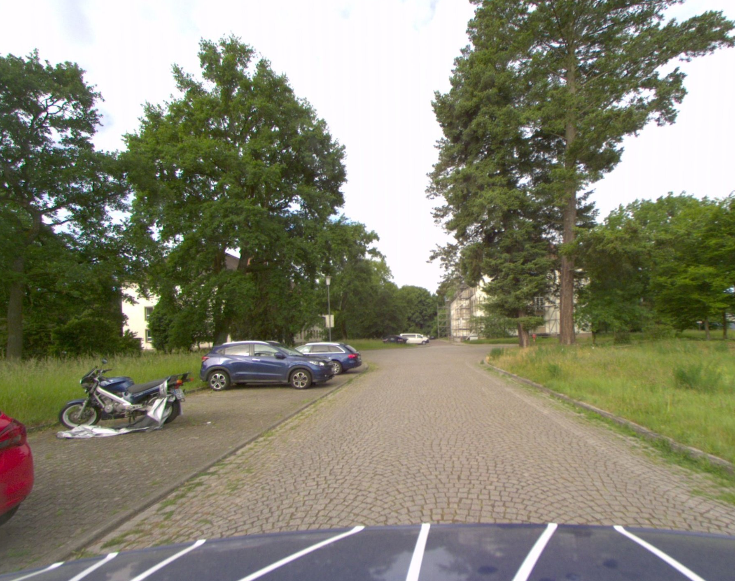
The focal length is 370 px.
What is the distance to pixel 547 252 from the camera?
26.2 metres

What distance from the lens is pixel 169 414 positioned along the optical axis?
7.37 metres

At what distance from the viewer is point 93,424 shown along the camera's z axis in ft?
25.3

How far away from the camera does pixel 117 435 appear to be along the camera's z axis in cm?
717

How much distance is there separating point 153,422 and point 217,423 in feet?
4.53

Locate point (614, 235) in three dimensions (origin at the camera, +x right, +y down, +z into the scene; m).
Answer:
(11.74, -2.63, 16.54)

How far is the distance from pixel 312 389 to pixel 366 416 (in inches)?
221

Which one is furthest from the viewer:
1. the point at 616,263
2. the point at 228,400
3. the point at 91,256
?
the point at 91,256

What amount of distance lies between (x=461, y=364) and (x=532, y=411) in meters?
12.7

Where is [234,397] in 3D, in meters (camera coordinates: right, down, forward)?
(-3.97, 3.35, 12.08)

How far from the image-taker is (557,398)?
8429 mm

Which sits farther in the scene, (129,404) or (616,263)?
(616,263)

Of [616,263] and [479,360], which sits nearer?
[616,263]

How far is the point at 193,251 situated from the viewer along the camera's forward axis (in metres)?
34.5

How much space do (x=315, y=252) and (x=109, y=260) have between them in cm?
1333

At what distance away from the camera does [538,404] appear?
8.21 metres

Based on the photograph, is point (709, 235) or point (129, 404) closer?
point (129, 404)

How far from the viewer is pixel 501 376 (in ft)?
47.0

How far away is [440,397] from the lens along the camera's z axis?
973 centimetres

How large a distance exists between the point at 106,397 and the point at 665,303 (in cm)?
3621

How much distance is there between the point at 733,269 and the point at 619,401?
27508 millimetres

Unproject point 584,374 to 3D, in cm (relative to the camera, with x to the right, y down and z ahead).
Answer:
(634, 241, 987)

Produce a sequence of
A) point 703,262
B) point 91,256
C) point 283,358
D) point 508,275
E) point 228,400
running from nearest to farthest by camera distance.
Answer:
point 228,400 < point 283,358 < point 508,275 < point 91,256 < point 703,262
